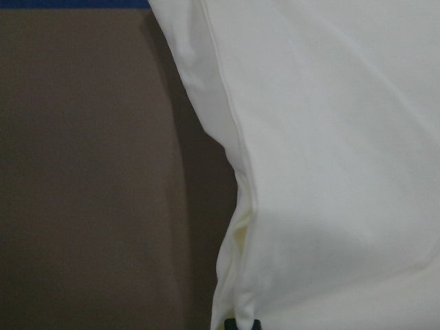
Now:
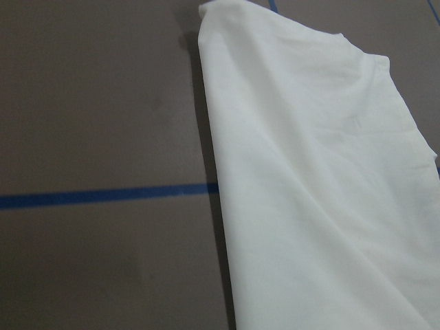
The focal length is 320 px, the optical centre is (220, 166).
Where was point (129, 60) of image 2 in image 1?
out of view
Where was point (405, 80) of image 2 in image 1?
out of view
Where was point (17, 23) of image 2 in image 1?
out of view
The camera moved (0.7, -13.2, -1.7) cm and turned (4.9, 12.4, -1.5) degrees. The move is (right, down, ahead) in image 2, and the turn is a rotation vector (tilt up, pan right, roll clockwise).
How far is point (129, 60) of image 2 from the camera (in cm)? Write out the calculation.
Same point in image 1: out of view, so can't triangulate
Estimated depth ≈ 29.9 cm
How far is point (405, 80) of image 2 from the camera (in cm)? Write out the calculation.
Same point in image 1: out of view, so can't triangulate
Estimated depth ≈ 47.1 cm
